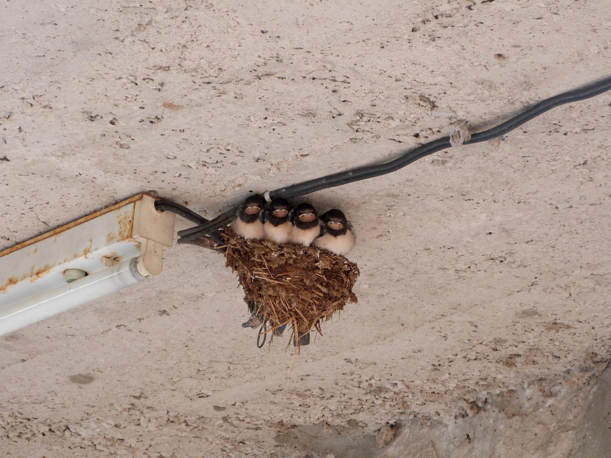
Input: Looking at the picture, what's the actual width of the swallow chick located at (336,233)? Roughly is fine. Write numbers in words.
Output: Four centimetres.
